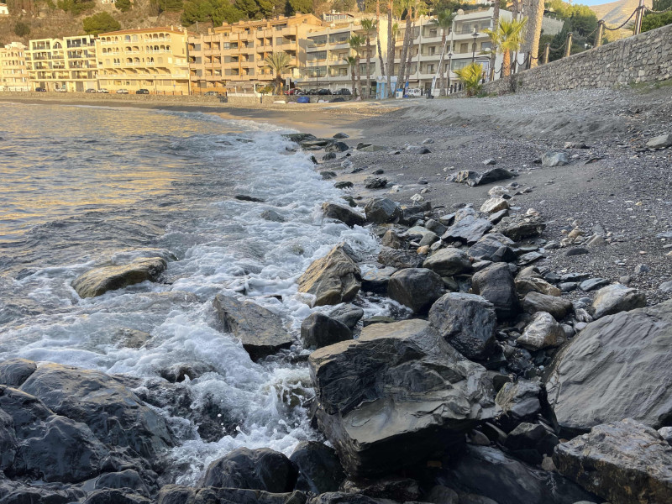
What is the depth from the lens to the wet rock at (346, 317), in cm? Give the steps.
Opposite edges: (335, 306), (359, 320)
Real size across the line of sight ≈ 29.2 cm
Size in the image = √((359 − 335)² + (320 − 306)²) = 28 px
Focal length ≈ 470 px
Depth = focal length × real size ÷ size in the image = 470 × 29.2 ÷ 28 = 490.1 cm
